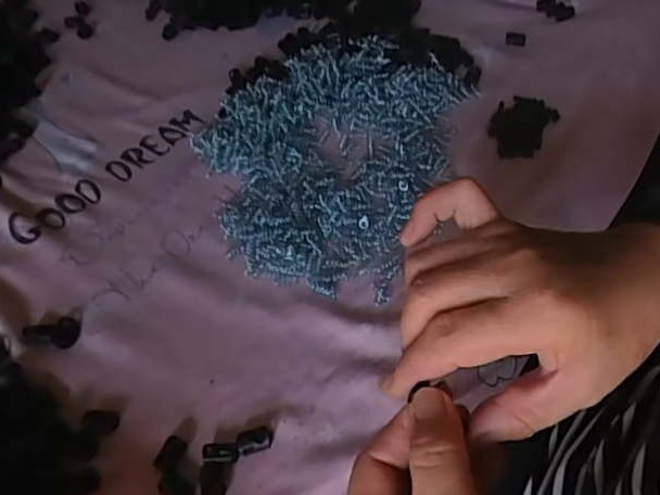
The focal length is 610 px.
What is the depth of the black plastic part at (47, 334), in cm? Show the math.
Edges: (24, 340), (81, 325)
Actual span ≈ 4.1 cm
Span in the image = √((81 - 24)² + (340 - 325)²) = 59 px
Distance = focal length · actual span / span in the image = 610 · 4.1 / 59 = 42.4 cm
